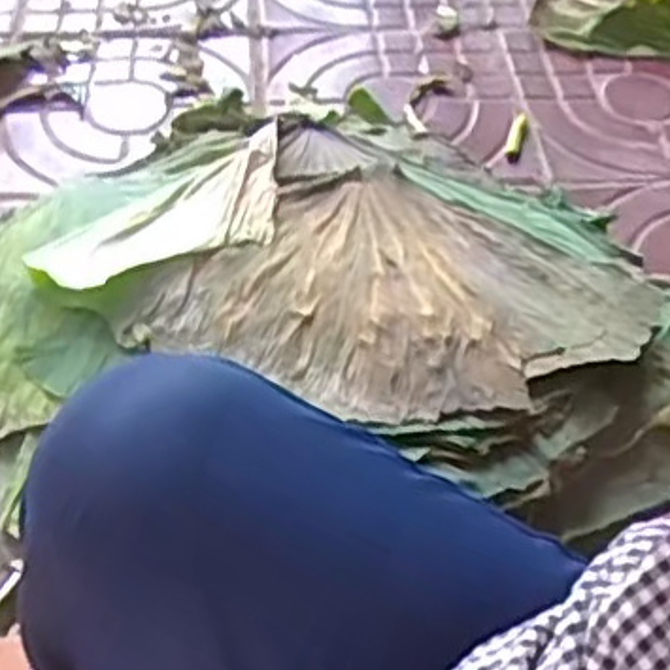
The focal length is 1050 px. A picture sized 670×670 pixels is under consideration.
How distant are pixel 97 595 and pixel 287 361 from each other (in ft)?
1.136

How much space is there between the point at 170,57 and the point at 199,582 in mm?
956

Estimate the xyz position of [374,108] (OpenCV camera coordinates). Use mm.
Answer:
(46, -262, 1208)

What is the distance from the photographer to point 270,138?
0.873m

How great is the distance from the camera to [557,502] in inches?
28.25

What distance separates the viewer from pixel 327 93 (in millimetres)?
1212

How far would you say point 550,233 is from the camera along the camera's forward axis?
3.057ft

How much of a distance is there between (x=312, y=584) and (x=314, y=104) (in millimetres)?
884

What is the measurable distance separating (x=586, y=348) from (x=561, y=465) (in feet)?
0.348

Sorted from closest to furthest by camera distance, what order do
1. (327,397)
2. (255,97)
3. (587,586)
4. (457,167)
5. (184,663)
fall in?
(587,586) < (184,663) < (327,397) < (457,167) < (255,97)

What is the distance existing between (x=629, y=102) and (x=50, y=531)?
1.000 m

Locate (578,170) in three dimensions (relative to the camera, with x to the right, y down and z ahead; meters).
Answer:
(0.269, -0.182, 1.166)

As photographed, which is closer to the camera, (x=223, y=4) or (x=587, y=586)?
(x=587, y=586)

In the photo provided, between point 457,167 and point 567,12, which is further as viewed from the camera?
point 567,12

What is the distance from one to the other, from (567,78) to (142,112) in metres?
0.506

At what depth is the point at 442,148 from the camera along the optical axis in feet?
3.380

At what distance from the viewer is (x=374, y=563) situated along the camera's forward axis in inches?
15.63

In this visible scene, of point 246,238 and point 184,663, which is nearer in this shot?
point 184,663

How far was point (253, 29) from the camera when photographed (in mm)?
1285

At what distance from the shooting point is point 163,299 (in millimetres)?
762

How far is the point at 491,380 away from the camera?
738mm

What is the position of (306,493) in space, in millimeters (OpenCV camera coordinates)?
(-11, 60, 399)

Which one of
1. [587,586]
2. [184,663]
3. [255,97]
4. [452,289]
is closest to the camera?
[587,586]
